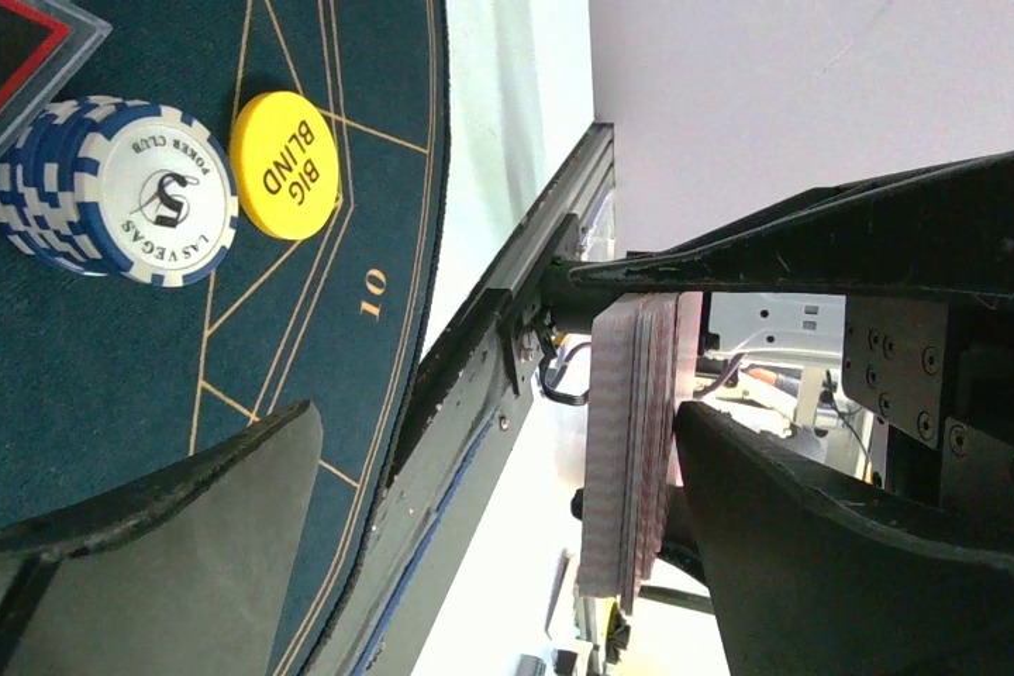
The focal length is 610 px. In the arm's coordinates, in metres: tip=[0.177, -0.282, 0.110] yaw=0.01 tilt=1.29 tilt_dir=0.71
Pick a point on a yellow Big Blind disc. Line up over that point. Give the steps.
Yellow Big Blind disc: pixel (283, 154)
Going straight down, the gripper lands at: (495, 411)
Offset right in the picture ≈ 0.042 m, after correcting for the viewing angle (in raw pixels, the point is left of the landing spot)
Offset up in the picture ≈ 0.068 m
Picture right, in the arm's axes = (cos(yaw), sin(yaw)) = (cos(0.01), sin(0.01)) = (1.000, 0.010)
Picture up, in the arm's axes = (-sin(yaw), cos(yaw)) = (-0.010, 1.000)
Move = offset right * picture right + offset up * picture up = 0.042 * (1.000, 0.010) + 0.068 * (-0.010, 1.000) = (0.041, 0.068) m
Goal = tip + move = (0.177, -0.282) + (0.041, 0.068) = (0.218, -0.214) m
Length of the move = sqrt(0.041^2 + 0.068^2) = 0.079 m
Lined up before moving (within 0.02 m)? 0.079 >= 0.02, so no
